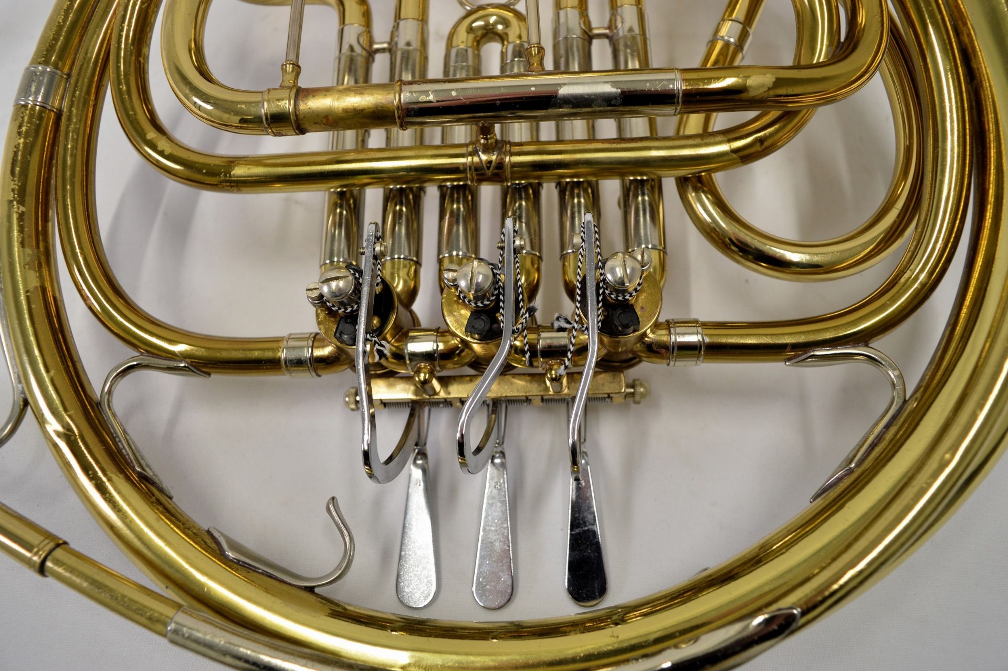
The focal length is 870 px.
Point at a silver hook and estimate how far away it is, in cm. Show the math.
Position in the image: (592, 342)
Edge pixels: (576, 475), (590, 213)
Span in the image = sqrt((590 - 576)**2 + (475 - 213)**2) = 262 px
True span ~ 7.5 cm
Distance from the camera = focal length * true span / span in the image = 870 * 7.5 / 262 = 24.9 cm
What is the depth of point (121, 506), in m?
0.275
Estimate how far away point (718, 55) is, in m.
0.321
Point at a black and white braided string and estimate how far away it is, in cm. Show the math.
Position in the image: (578, 293)
Edge pixels: (562, 374), (594, 223)
Span in the image = sqrt((594 - 562)**2 + (374 - 223)**2) = 154 px
True span ~ 4.9 cm
Distance from the camera = focal length * true span / span in the image = 870 * 4.9 / 154 = 27.7 cm
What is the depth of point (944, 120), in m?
0.286
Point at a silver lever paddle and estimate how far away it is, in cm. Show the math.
Position in the image: (581, 477)
Edge pixels: (581, 605), (588, 214)
Span in the image = sqrt((588 - 581)**2 + (605 - 214)**2) = 391 px
True span ~ 13.3 cm
Distance from the camera = focal length * true span / span in the image = 870 * 13.3 / 391 = 29.6 cm
